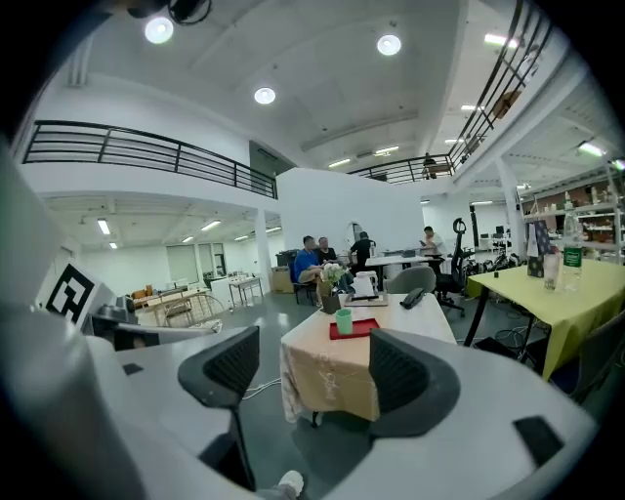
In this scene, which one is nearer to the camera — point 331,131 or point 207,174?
point 207,174

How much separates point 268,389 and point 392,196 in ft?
13.309

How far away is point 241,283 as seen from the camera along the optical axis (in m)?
3.087

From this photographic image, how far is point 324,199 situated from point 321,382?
3812 mm

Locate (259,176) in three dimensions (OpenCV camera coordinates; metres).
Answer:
(-1.659, -2.450, 4.119)

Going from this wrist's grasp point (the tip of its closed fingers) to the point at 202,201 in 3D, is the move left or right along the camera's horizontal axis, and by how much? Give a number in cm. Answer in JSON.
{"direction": "left", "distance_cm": 220.8}

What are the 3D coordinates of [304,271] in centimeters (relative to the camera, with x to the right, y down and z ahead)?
(-14.1, 28.7, 244.3)

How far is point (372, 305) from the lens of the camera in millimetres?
737

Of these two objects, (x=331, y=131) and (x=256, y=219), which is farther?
(x=331, y=131)

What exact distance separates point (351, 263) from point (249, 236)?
4.068 metres

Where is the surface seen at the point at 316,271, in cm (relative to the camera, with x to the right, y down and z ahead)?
(7.0, 28.0, 238.4)

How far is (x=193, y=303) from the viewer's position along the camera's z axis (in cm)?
286.3

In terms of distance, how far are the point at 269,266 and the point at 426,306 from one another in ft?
11.827

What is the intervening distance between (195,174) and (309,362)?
373.1 cm

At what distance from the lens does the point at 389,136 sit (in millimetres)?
4148

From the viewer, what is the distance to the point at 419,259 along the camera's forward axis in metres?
1.432

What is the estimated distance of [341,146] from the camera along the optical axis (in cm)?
503.9

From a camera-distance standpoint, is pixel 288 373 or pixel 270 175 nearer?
pixel 288 373

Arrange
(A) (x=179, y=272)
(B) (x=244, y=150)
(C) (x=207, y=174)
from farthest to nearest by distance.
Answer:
(A) (x=179, y=272), (B) (x=244, y=150), (C) (x=207, y=174)

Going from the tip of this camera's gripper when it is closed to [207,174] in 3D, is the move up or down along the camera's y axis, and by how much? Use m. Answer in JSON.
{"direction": "up", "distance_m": 1.837}

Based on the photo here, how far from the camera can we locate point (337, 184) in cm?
359.6

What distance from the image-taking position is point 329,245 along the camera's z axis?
12.212 ft

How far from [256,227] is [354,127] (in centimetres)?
491.9

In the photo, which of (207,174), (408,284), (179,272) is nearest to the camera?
(408,284)

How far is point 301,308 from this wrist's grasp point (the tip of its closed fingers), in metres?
2.504

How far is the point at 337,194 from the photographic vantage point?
11.829 ft

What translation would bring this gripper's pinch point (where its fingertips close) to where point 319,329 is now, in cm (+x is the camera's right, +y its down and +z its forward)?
(3.8, 26.7, 48.5)
